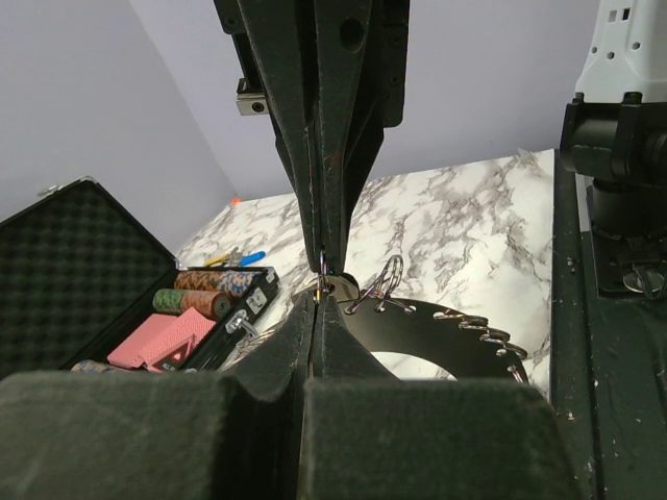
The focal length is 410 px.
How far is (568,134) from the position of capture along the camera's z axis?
14.90 inches

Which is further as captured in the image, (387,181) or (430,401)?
(387,181)

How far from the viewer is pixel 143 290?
2.130 feet

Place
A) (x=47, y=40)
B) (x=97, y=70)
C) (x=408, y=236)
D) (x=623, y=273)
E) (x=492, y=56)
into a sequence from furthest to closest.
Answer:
(x=97, y=70) → (x=47, y=40) → (x=492, y=56) → (x=408, y=236) → (x=623, y=273)

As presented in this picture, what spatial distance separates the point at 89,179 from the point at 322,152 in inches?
25.21

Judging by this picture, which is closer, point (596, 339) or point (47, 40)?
point (596, 339)

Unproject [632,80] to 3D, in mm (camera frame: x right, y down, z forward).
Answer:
(238, -140, 325)

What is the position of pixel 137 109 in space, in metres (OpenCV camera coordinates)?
(-0.400, -0.291, 0.812)

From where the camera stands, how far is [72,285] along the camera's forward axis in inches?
23.23

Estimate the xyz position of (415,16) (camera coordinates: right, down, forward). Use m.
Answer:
(0.124, -0.376, 0.637)

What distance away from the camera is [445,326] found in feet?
0.555

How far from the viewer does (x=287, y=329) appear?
0.109m

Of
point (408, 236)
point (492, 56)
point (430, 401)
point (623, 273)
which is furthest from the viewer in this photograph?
point (492, 56)

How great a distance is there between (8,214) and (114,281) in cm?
19.0

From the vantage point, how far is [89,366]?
0.514m

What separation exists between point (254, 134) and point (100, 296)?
1.547ft

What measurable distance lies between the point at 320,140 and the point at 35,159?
28.05 inches

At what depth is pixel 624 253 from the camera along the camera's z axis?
39.4cm

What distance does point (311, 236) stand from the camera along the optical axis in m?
0.149

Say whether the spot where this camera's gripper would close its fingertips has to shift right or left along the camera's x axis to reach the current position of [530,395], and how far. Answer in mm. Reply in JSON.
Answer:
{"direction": "right", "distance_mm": 22}

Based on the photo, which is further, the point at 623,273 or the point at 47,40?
the point at 47,40

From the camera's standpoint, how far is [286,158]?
0.596ft

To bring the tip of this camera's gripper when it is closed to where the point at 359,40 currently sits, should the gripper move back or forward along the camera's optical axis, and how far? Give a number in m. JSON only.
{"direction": "back", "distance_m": 0.018}

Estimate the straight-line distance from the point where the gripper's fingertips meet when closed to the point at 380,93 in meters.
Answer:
0.093

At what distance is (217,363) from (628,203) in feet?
1.530

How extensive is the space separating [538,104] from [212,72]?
630mm

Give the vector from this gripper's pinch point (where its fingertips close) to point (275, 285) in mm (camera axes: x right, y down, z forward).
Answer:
(-79, 25, 424)
